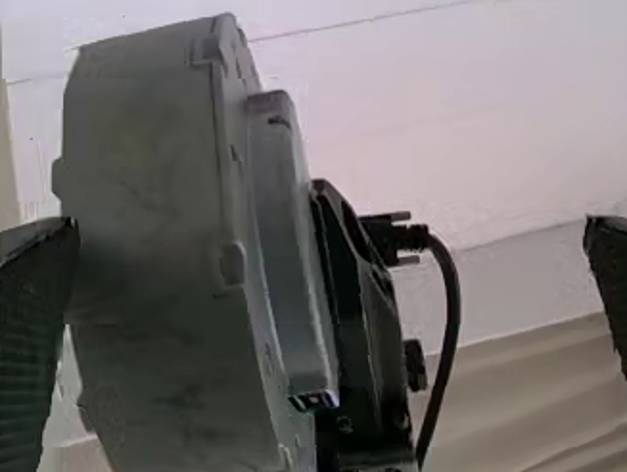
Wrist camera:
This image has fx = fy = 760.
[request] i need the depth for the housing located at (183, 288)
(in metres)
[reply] Approx. 0.104 metres.
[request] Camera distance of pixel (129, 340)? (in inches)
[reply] Approx. 4.2 inches.
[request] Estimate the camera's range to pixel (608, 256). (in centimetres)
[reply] Approx. 10.6 centimetres.
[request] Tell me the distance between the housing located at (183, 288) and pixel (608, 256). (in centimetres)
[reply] Approx. 5.8 centimetres.
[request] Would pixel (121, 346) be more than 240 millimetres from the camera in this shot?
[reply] No.
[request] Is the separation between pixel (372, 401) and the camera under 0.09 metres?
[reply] No.
